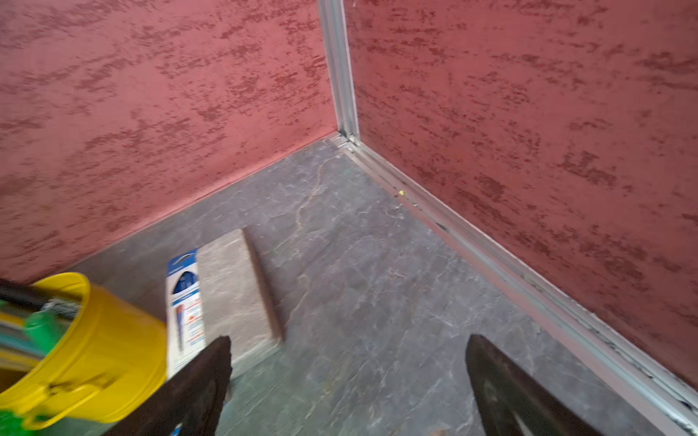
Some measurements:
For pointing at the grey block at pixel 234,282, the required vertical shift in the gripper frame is down.
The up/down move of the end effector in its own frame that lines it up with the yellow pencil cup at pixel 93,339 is 8.3 cm down.
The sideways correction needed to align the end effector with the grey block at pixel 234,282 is 13.0 cm left.
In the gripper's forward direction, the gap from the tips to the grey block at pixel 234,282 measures 15.7 cm.
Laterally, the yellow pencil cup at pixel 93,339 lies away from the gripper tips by 20.1 cm left.
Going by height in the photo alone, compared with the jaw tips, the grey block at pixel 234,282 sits higher.
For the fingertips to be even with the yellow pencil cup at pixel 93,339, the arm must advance 6.9 cm.
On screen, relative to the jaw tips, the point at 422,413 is lower.
